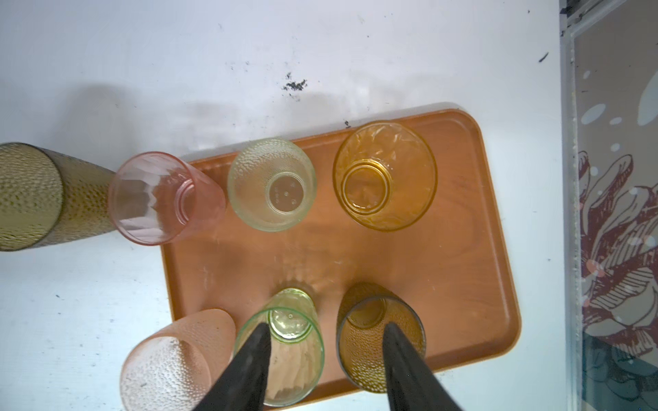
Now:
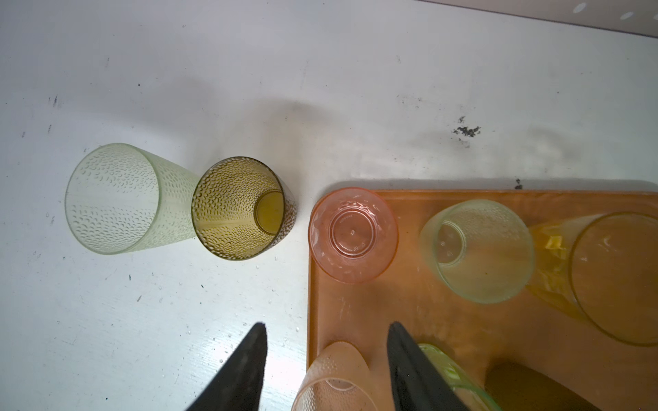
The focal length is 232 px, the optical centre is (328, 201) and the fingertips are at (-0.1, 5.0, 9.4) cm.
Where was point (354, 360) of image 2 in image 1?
[213, 323]
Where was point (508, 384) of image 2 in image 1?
[352, 302]
